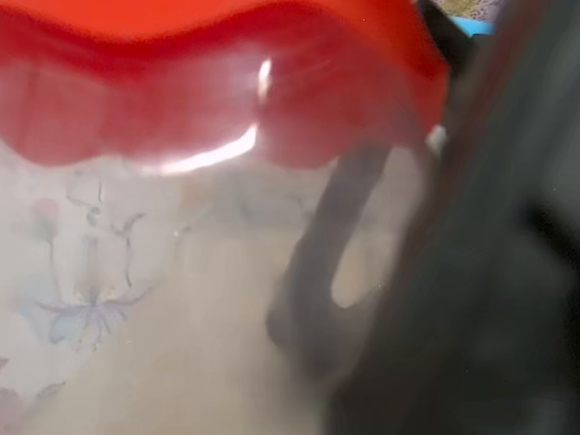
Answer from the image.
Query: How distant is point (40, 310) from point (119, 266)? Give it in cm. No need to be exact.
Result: 2
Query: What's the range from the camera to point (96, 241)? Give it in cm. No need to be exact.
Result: 11
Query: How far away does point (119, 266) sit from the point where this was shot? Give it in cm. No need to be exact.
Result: 11
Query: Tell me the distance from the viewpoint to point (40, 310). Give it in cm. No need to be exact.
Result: 11
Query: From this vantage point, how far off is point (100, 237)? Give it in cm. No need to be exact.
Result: 11
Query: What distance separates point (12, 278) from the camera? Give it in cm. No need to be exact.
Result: 11
